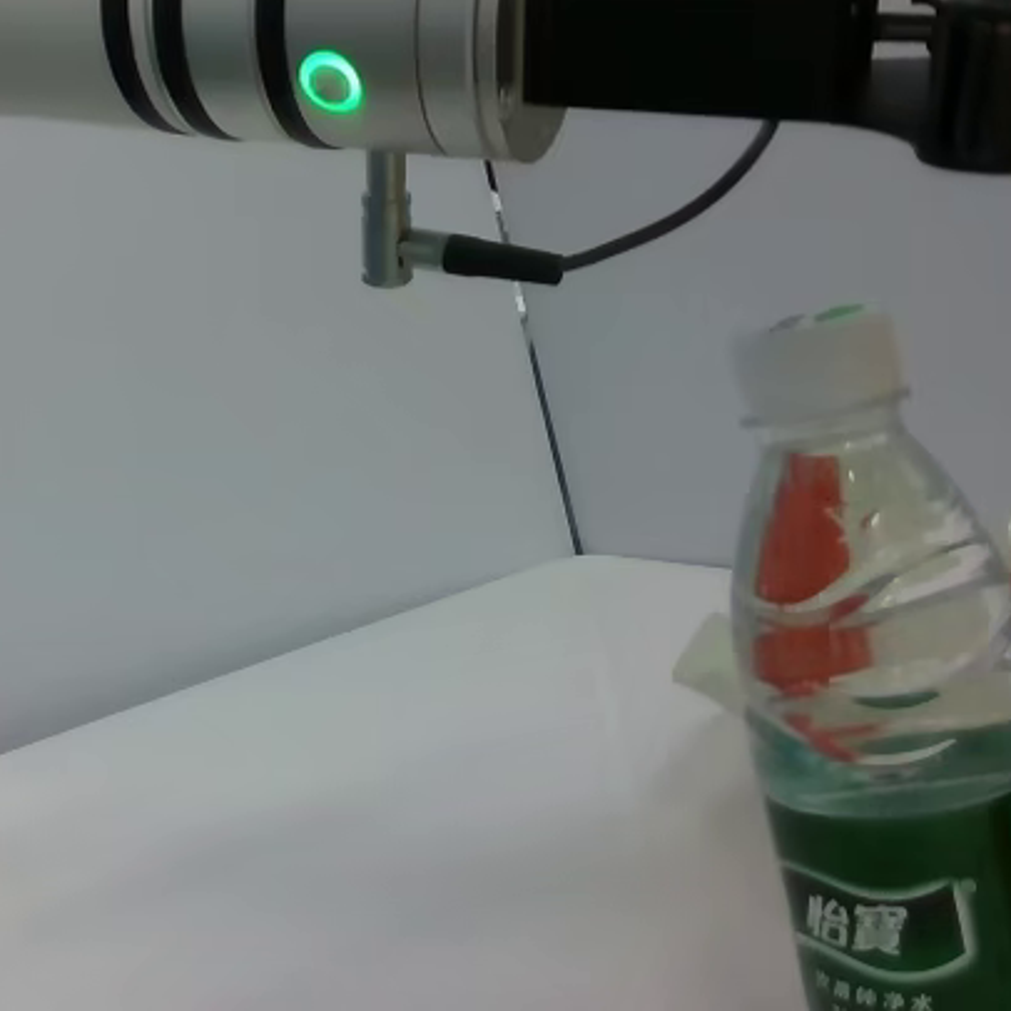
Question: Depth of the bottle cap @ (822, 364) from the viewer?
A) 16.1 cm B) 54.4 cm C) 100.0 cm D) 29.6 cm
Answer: D

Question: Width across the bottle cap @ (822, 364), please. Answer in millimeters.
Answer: 20 mm

